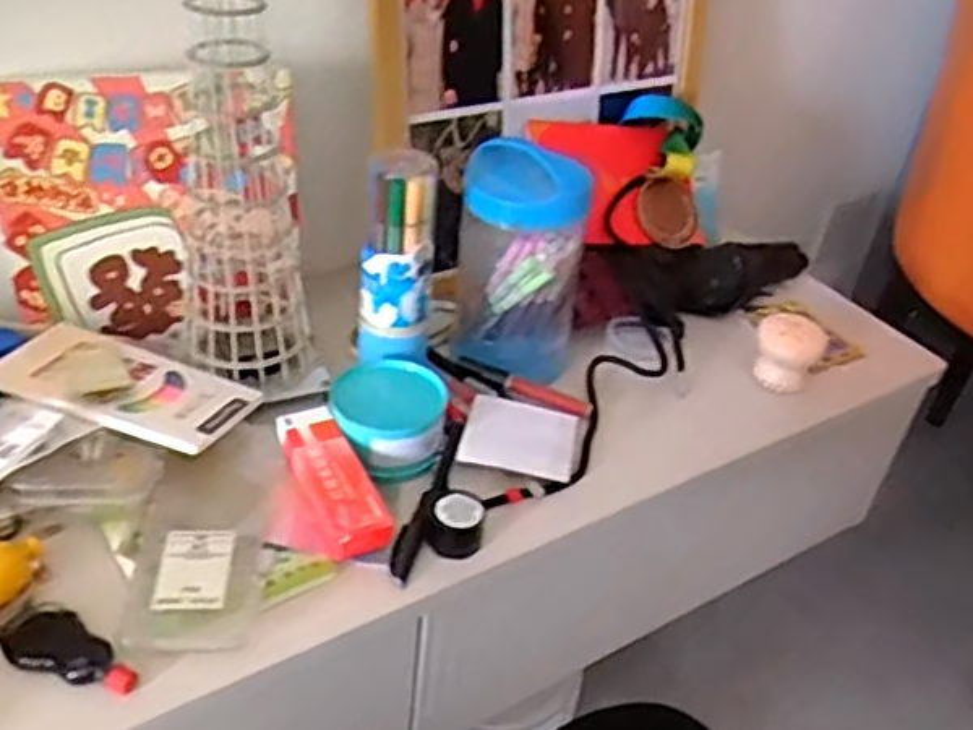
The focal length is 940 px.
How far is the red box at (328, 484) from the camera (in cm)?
59.0
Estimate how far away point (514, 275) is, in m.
0.650
